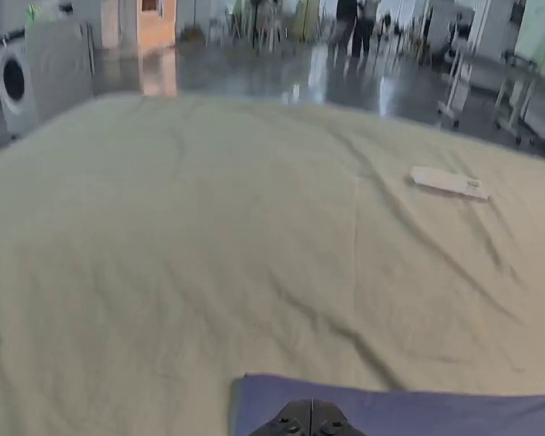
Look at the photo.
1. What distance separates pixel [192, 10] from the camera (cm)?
The camera is 577.9 centimetres from pixel [192, 10].
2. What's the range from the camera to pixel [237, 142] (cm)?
It's about 60.4 centimetres away.
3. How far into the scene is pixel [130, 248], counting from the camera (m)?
Roughly 0.356 metres from the viewpoint.
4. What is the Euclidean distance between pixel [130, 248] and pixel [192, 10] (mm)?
Roughly 7100 millimetres.
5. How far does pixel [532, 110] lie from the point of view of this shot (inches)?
Close to 123.6 inches.
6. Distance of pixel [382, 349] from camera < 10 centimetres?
no
